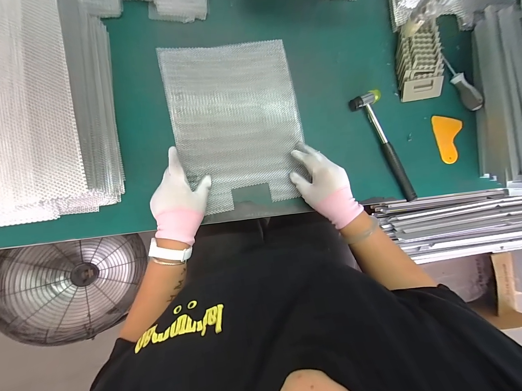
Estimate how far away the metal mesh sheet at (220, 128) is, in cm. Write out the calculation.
Opposite edges: (198, 48), (230, 211)
Real size: about 32.2 cm
Apparent size = sqrt((230 - 198)^2 + (211 - 48)^2) = 166 px
Focal length: about 230 px
Depth = focal length * real size / apparent size = 230 * 32.2 / 166 = 44.6 cm
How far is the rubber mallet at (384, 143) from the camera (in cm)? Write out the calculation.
Opposite edges: (367, 91), (407, 201)
Real size: about 24.6 cm
Apparent size = sqrt((407 - 367)^2 + (201 - 91)^2) = 117 px
Depth = focal length * real size / apparent size = 230 * 24.6 / 117 = 48.4 cm
